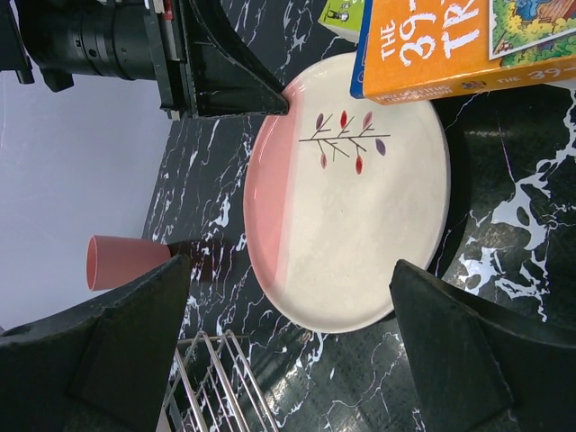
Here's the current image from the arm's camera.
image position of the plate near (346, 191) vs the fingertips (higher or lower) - Higher.
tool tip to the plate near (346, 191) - 4.9 inches.
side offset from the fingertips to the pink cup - Left 9.2 inches.
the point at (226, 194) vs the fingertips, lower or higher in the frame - Higher.
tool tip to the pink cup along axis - 7.3 inches.
